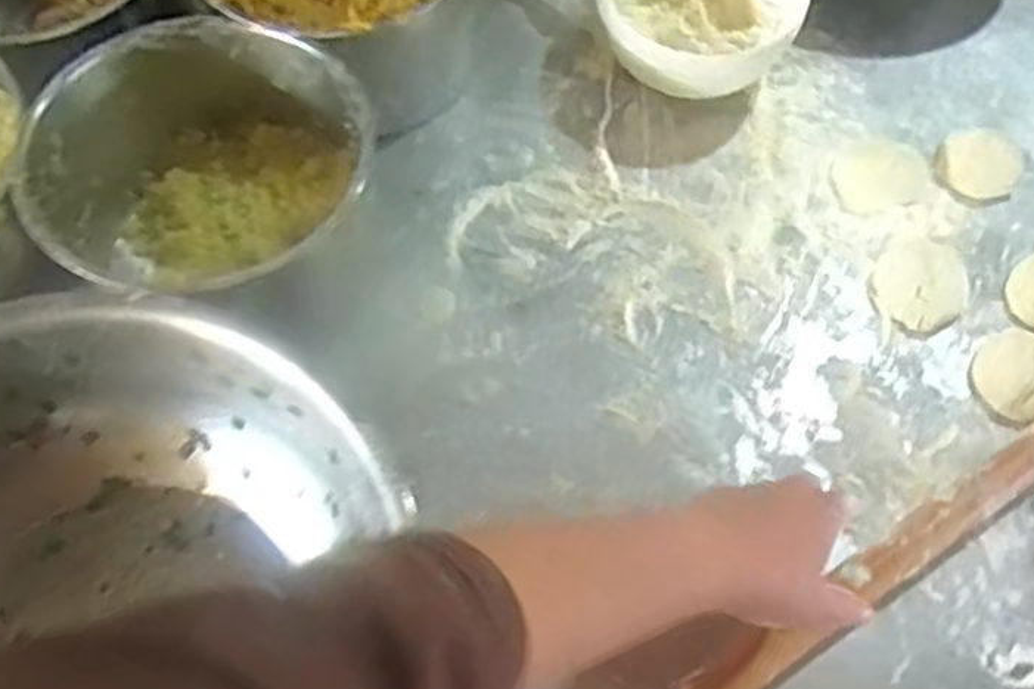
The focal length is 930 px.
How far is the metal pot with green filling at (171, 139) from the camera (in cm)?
63.9
